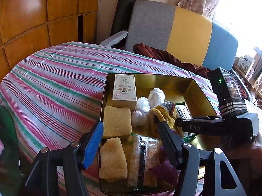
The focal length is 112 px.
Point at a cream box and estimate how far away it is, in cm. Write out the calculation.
Location: (124, 89)
Edges: (113, 90), (136, 92)
Apparent span = √((136 − 113)² + (92 − 90)²) = 23 px
Actual span ≈ 5.1 cm
Distance = focal length × actual span / apparent span = 112 × 5.1 / 23 = 24.8 cm
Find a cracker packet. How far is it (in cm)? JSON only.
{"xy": [144, 158], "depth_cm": 16.1}
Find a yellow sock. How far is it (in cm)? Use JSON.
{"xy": [164, 111], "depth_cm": 21.7}
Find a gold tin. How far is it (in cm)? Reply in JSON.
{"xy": [200, 91], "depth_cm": 28.8}
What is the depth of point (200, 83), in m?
0.415
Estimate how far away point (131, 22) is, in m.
0.867
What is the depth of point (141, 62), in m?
0.459
